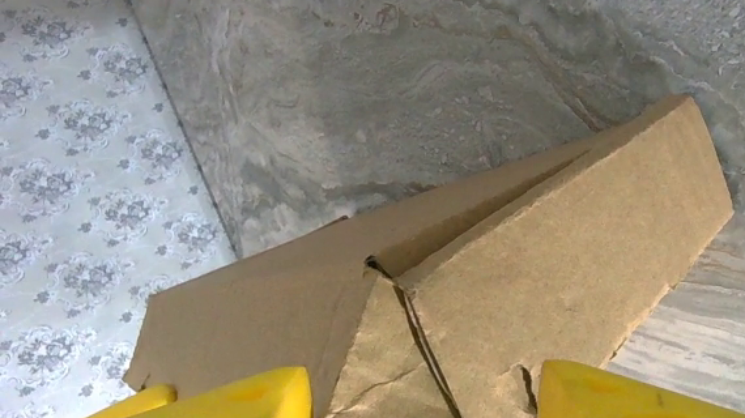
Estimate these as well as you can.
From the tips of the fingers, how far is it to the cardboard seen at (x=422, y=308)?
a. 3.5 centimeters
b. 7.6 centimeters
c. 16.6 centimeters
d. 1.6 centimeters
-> d
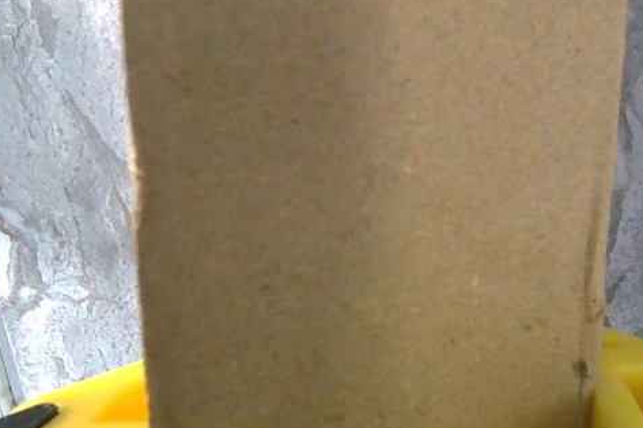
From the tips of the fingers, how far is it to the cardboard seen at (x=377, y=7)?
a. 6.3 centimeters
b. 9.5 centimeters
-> a
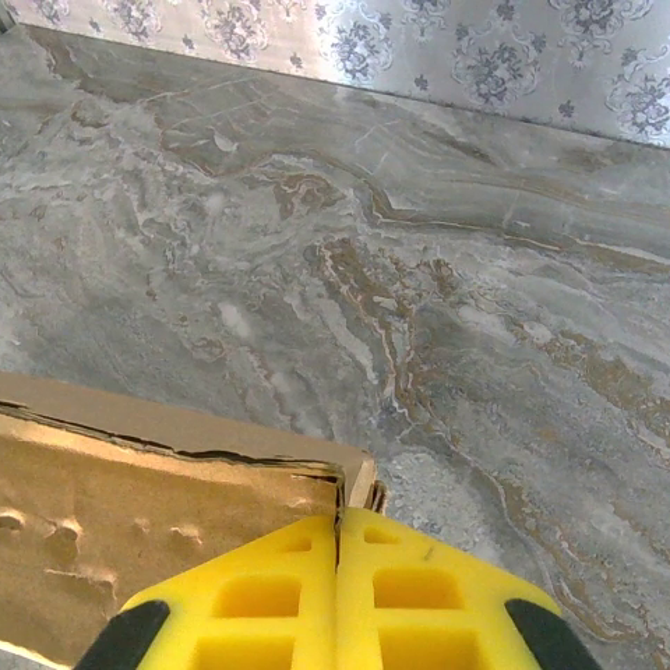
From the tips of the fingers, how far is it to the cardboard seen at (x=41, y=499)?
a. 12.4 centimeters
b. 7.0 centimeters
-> b
